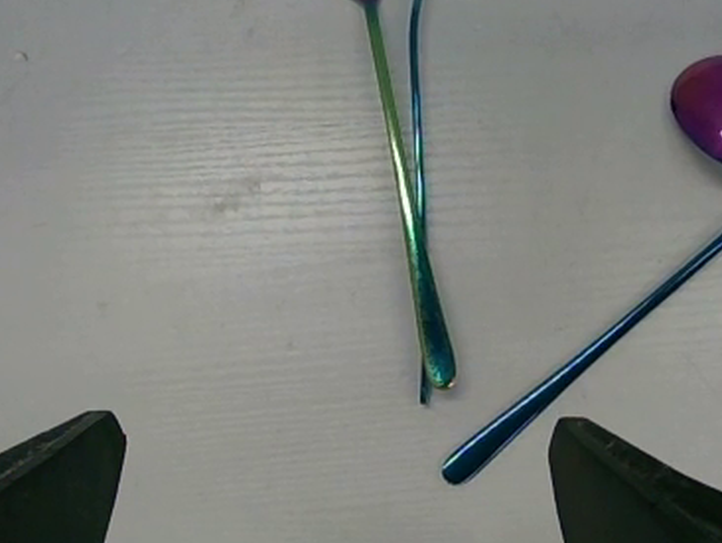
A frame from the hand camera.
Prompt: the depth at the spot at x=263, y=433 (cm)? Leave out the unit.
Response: 29.3

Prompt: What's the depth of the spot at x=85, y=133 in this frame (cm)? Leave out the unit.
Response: 31.1

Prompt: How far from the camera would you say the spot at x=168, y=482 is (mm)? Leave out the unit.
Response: 293

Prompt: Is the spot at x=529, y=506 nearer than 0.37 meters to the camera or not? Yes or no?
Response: Yes

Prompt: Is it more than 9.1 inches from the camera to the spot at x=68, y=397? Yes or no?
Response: Yes

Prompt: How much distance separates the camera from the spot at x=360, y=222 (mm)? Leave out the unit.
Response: 299

